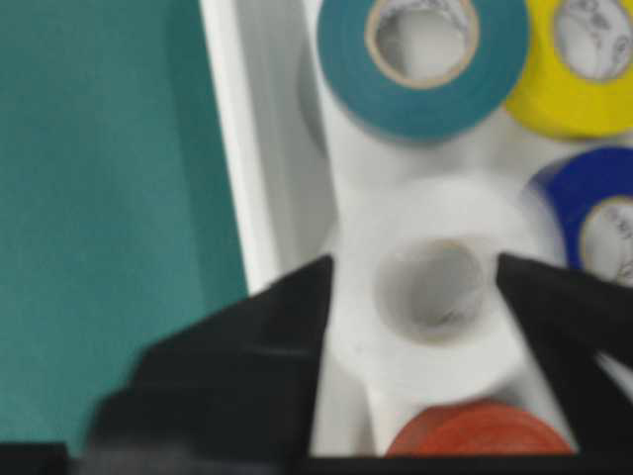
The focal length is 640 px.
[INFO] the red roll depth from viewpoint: 22.5cm
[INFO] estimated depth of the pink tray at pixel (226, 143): no pink tray in this image
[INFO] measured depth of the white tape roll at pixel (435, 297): 23.6cm
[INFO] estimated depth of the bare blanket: bare blanket not visible
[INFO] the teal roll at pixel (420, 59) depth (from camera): 24.6cm
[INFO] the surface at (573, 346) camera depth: 14.6cm
